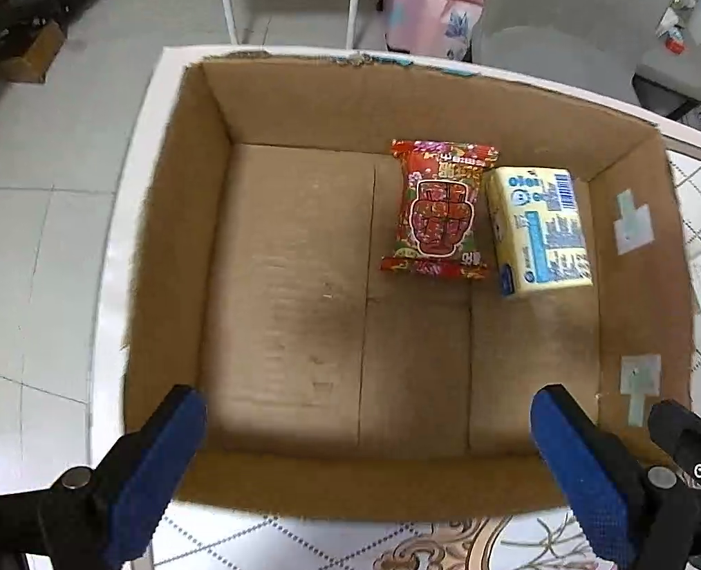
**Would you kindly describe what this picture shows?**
Looking down past two black and blue gripper fingers, the picture shows an open cardboard box on a patterned surface, with a shiny red packet and a yellow pack with blue and white printing inside it.

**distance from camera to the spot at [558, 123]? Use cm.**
around 26.3 cm

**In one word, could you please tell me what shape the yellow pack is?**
Rectangular

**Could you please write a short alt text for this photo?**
A red packet and a yellow pack lie in an open cardboard box between two gripper fingers.

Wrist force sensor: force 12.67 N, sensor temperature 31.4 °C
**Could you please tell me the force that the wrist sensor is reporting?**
The wrist sensor is reporting a force of 12.67 N.

